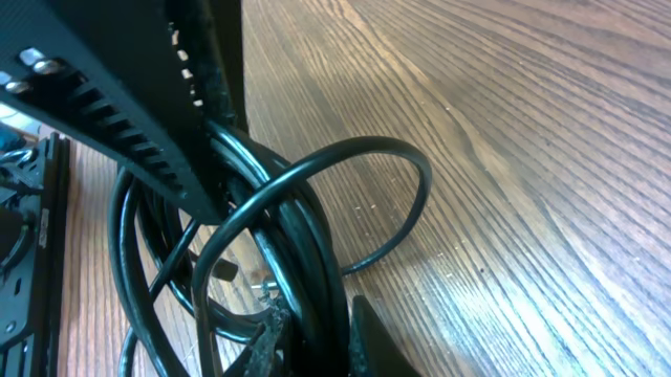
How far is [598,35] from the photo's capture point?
0.223 m

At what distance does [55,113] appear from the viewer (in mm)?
86

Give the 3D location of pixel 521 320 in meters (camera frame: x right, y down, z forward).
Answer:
(0.096, 0.068, 0.171)

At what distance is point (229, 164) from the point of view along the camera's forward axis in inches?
3.68

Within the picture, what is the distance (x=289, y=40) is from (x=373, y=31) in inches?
3.59

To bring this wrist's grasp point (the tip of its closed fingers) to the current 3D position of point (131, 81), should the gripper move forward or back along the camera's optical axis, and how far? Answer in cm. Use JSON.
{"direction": "back", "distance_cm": 2.7}

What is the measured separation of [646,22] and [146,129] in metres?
0.293

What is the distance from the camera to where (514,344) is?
16.8 cm

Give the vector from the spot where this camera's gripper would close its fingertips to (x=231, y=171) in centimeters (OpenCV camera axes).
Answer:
(-2.8, -3.9, 0.0)

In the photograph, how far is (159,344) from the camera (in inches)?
4.64

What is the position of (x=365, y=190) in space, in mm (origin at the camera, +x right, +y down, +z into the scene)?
(23, 2, 238)

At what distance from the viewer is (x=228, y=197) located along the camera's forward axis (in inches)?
4.08

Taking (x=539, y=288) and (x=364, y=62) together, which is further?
(x=364, y=62)

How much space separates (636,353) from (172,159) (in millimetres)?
205

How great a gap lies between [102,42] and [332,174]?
0.198m

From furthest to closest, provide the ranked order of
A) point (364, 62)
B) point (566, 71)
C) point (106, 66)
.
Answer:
point (364, 62), point (566, 71), point (106, 66)

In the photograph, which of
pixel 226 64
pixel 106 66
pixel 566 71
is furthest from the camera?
pixel 566 71

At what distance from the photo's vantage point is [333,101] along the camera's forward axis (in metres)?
0.286

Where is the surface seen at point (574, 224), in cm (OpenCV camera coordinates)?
(13.0, 2.0, 18.1)

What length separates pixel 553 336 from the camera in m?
0.164

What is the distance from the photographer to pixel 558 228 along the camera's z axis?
0.183m

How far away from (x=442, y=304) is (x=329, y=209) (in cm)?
9.6

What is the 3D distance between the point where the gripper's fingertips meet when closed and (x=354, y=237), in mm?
131

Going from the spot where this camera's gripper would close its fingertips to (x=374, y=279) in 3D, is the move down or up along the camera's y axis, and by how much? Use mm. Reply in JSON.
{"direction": "down", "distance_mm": 22}

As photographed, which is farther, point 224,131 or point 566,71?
point 566,71

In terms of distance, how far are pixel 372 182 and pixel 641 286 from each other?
0.494 feet
